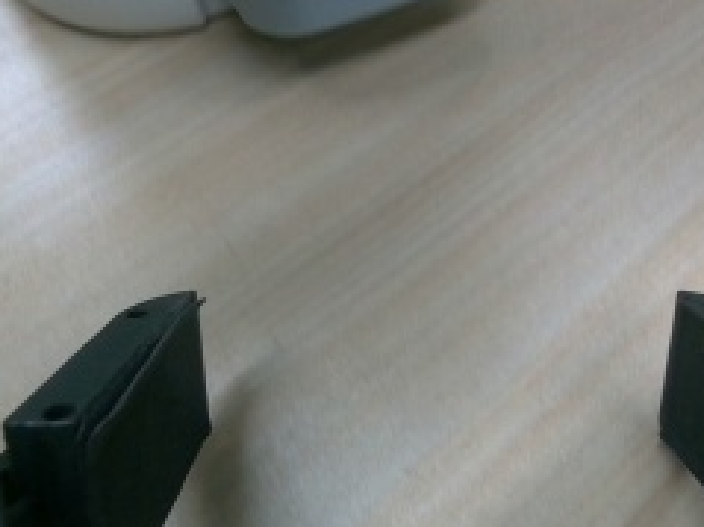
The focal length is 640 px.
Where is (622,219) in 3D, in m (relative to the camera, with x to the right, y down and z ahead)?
(0.055, -0.009, 0.127)

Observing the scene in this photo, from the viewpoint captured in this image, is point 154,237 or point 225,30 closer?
point 154,237

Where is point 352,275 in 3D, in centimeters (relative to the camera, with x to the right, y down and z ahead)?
(0.0, 0.2, 12.3)

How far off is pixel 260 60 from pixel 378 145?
0.04m

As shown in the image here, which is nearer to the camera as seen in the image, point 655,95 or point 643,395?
point 643,395

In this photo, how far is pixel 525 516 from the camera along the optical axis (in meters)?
0.10

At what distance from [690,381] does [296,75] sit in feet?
0.36

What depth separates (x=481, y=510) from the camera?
99mm

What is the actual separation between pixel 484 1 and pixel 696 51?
0.176 feet

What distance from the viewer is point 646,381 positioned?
109mm

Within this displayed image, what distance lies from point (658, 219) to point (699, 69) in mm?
48

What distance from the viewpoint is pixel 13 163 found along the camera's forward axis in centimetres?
14.4

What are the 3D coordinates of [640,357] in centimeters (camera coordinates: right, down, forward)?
(5.2, 1.7, 11.1)

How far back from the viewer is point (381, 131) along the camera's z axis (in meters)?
0.14

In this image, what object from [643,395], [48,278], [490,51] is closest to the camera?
[643,395]

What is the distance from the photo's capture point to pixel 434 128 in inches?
5.62

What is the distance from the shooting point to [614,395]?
0.352ft

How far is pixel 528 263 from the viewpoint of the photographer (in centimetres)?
12.2

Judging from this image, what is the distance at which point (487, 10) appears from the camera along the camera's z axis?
163 millimetres

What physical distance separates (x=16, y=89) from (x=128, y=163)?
0.04 meters

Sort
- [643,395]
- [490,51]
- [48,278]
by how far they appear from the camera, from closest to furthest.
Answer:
[643,395] → [48,278] → [490,51]

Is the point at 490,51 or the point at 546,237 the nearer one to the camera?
the point at 546,237
